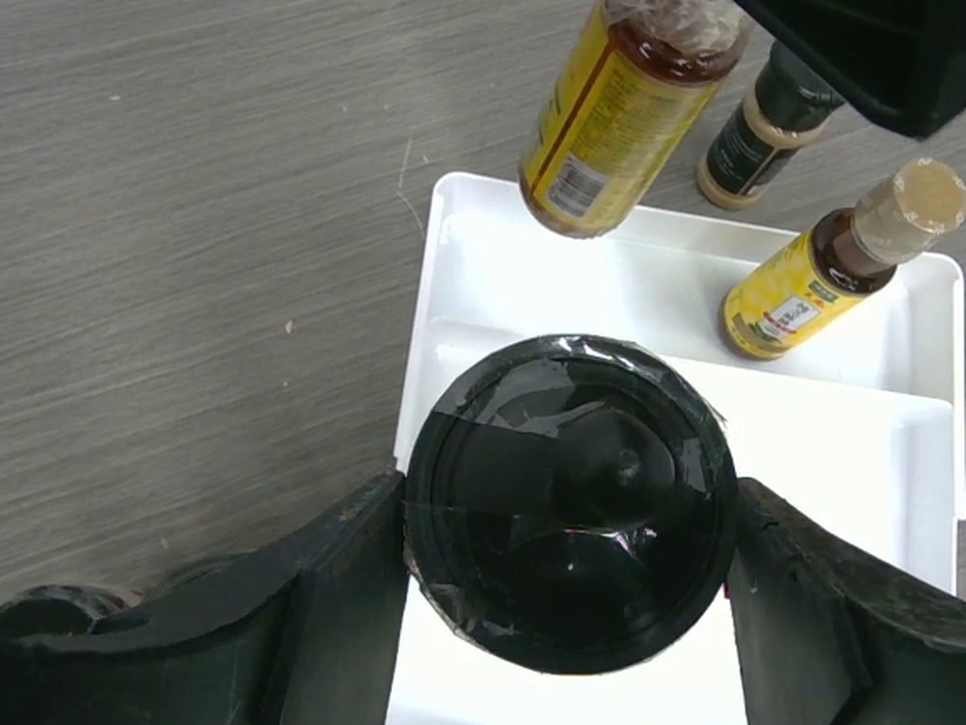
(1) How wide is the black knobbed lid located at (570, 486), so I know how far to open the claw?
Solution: Probably around 2.3in.
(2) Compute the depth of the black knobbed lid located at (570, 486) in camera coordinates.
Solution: Its depth is about 5.0in.
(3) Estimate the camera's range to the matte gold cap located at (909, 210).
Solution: 9.4in, roughly.
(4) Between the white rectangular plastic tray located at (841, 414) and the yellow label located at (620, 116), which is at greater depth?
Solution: The white rectangular plastic tray is further.
